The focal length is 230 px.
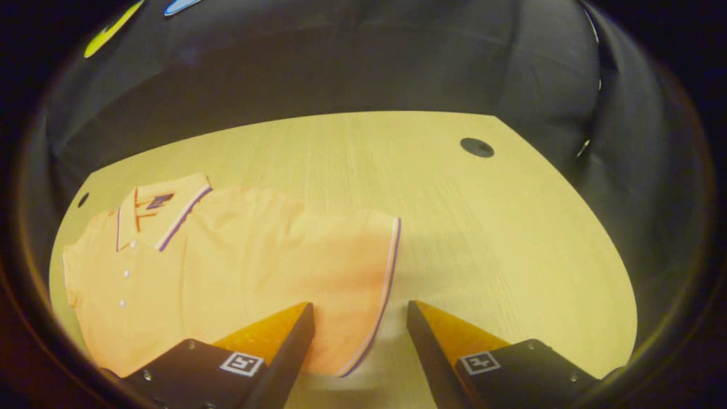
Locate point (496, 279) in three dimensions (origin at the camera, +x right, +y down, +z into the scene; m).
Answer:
(0.114, 0.072, 0.161)

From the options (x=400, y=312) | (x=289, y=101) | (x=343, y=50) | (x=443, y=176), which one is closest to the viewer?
(x=400, y=312)

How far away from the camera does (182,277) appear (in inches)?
5.60

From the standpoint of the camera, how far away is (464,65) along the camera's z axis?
32.7 cm

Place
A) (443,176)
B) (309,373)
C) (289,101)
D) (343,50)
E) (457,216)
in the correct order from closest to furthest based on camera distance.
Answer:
(309,373)
(457,216)
(443,176)
(343,50)
(289,101)

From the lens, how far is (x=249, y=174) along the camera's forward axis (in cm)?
26.6

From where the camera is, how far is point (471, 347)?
7.8cm

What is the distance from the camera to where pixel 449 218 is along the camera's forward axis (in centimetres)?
21.4

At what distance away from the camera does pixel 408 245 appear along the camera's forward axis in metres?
0.192

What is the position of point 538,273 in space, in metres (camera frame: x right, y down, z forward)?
(0.167, 0.073, 0.160)

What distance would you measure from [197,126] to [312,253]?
16.22 inches

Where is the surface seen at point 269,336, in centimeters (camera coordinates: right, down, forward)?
(-4.7, 7.5, 9.0)

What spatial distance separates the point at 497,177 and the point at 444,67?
0.847 ft

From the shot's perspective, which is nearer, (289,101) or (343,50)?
(343,50)

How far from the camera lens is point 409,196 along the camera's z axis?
9.32 inches

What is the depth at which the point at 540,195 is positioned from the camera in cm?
24.0

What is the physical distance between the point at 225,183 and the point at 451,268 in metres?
0.280

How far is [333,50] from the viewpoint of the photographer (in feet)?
0.969

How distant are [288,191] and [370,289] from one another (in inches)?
5.88

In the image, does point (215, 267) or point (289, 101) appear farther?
point (289, 101)

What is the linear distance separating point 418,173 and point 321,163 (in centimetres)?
12.2

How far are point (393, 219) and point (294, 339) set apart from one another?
150 millimetres

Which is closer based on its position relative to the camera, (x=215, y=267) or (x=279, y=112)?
(x=215, y=267)
